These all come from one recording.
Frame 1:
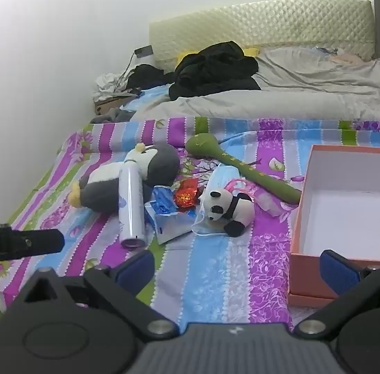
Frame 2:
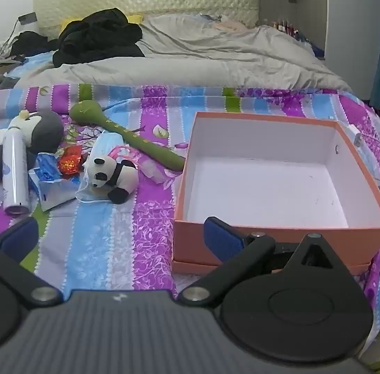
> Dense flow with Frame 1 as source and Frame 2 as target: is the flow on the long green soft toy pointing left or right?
Left
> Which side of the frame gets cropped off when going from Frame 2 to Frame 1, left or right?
Right
